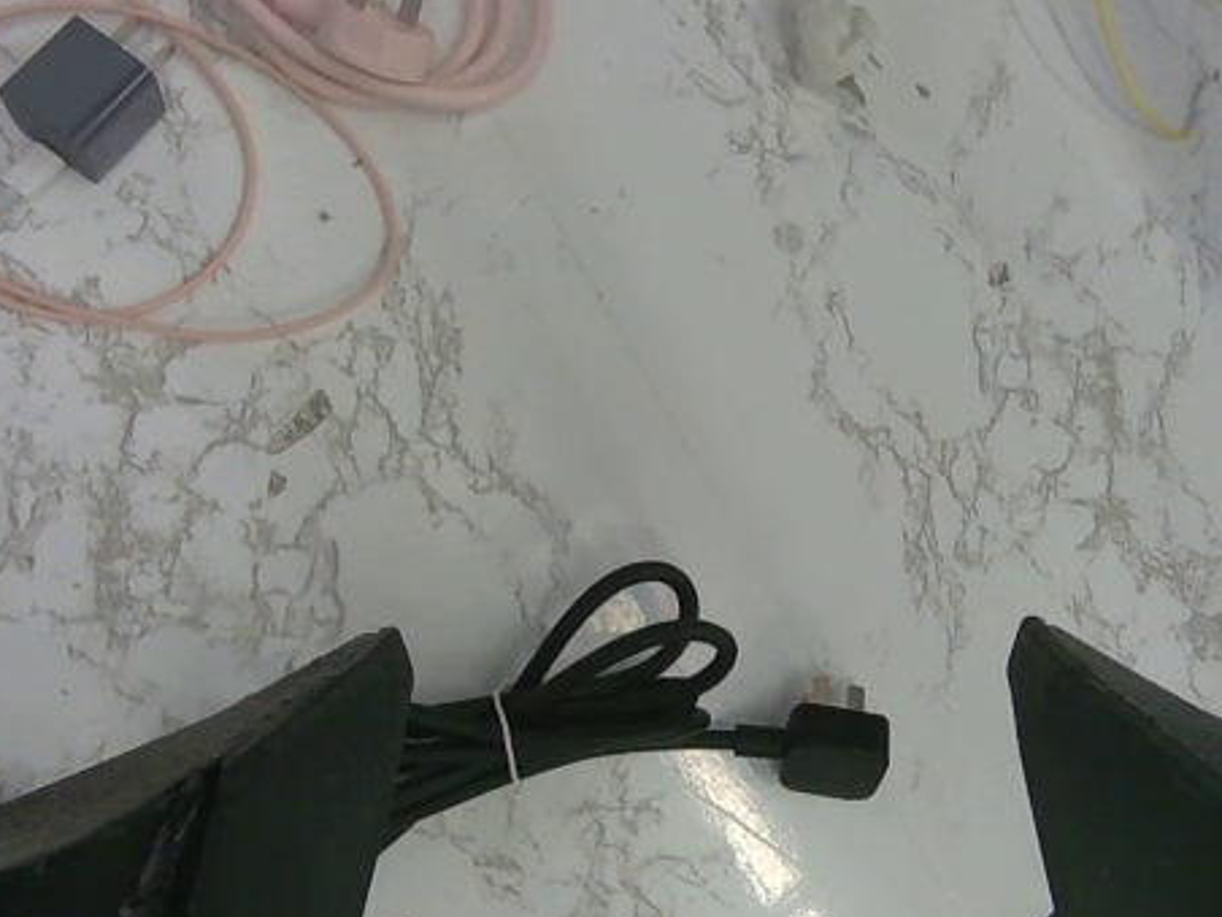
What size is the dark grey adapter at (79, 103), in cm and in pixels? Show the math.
True size ≈ 3.7 cm
Edges: (41, 142), (131, 52)
Apparent size = sqrt((131 - 41)^2 + (142 - 52)^2) = 127 px
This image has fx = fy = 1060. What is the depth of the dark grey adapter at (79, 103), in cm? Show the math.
Distance = focal length * true size / apparent size = 1060 * 3.7 / 127 = 30.9 cm
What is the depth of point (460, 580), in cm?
35.5
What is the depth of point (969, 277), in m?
0.44
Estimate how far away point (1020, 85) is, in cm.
46.2
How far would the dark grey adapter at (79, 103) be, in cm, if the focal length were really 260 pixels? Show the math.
Distance = focal length * true size / apparent size = 260 * 3.7 / 127 = 7.6 cm
